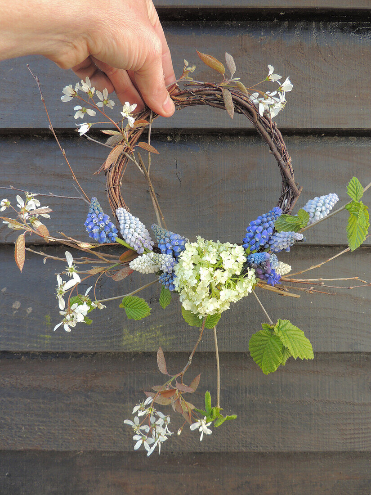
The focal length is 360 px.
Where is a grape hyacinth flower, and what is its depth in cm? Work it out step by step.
Location: (261, 229)
Opposite edges: (246, 248), (278, 207)
Size in pixels = sqrt((278 - 246)**2 + (248 - 207)**2) = 52 px
Physical size ~ 4.5 cm
Depth = focal length * physical size / size in pixels = 360 * 4.5 / 52 = 31.2 cm
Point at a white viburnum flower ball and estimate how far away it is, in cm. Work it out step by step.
Location: (212, 276)
Opposite edges: (177, 290), (245, 260)
Size in pixels = sqrt((245 - 177)**2 + (290 - 260)**2) = 74 px
Physical size ~ 6.1 cm
Depth = focal length * physical size / size in pixels = 360 * 6.1 / 74 = 29.7 cm
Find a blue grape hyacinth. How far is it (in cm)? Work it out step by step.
Location: (100, 224)
Opposite edges: (90, 200), (108, 242)
Size in pixels = sqrt((108 - 90)**2 + (242 - 200)**2) = 46 px
Physical size ~ 3.9 cm
Depth = focal length * physical size / size in pixels = 360 * 3.9 / 46 = 30.5 cm
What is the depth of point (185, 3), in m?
0.42
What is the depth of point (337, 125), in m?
0.44
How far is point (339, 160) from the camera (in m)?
0.45
